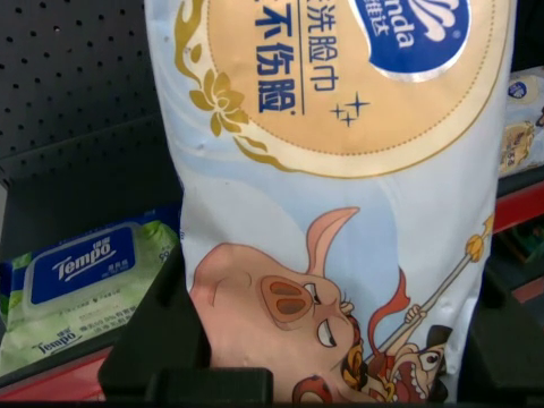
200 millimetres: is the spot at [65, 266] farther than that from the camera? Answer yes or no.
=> Yes
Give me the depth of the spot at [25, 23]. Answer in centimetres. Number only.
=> 41.9
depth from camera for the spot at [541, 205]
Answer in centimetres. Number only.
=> 44.1
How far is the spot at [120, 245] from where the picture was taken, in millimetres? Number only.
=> 365
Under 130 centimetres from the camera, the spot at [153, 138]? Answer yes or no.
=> Yes
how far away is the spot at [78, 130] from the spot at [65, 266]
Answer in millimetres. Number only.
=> 235
